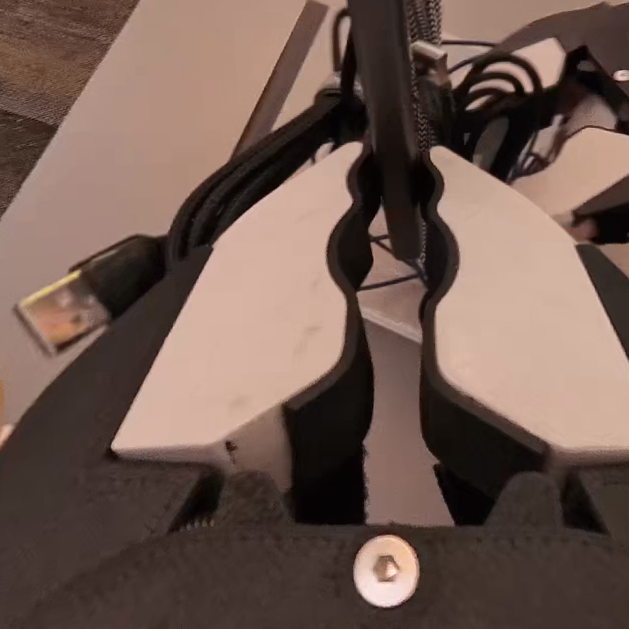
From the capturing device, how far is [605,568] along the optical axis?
53 millimetres

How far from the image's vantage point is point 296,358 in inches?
3.12

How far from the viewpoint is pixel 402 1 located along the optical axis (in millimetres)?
76

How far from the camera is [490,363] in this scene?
74mm

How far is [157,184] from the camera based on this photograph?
0.484 meters

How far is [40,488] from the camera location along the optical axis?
0.072 metres

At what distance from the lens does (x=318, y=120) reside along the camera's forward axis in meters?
0.147

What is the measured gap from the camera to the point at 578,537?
55 millimetres

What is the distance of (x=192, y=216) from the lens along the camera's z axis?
14.1 cm
